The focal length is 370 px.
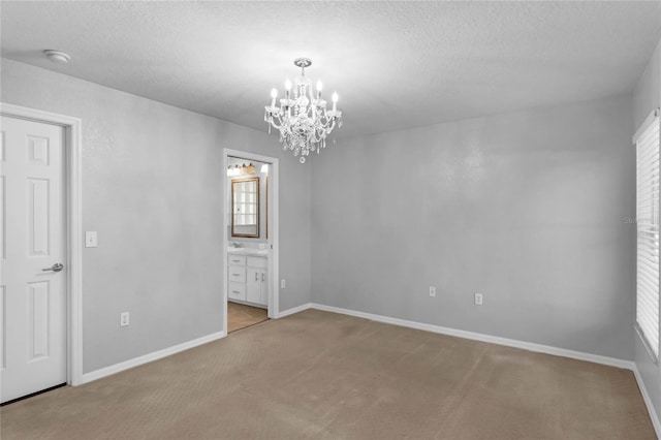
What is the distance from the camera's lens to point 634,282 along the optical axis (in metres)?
3.30

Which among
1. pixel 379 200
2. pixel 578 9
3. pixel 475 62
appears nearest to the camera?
pixel 578 9

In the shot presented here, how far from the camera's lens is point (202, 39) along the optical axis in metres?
2.33

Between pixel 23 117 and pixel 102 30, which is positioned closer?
pixel 102 30

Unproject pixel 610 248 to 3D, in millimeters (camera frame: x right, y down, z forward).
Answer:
(2574, 261, 3412)

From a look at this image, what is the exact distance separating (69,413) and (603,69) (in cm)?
454

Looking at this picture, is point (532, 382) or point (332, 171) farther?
point (332, 171)

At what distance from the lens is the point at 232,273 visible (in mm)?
5789

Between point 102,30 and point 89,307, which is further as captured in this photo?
point 89,307

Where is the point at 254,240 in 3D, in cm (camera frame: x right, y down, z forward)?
(-125, 33, 613)

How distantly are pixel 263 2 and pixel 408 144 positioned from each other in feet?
9.79

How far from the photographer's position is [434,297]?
4.44 meters

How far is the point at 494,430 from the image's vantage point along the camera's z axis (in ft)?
7.71

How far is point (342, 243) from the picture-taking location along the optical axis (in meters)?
5.20

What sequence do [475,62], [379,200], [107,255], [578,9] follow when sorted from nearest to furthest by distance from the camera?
1. [578,9]
2. [475,62]
3. [107,255]
4. [379,200]

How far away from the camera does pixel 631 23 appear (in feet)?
6.90

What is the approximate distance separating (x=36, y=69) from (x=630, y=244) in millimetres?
5069

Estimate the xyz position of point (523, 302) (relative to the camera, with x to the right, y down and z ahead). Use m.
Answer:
(2.00, 0.85, 3.86)

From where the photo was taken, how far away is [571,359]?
11.6 ft

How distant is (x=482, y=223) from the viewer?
162 inches

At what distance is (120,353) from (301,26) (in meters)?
3.04

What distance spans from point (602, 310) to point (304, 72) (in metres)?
3.41

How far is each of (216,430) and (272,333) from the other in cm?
197
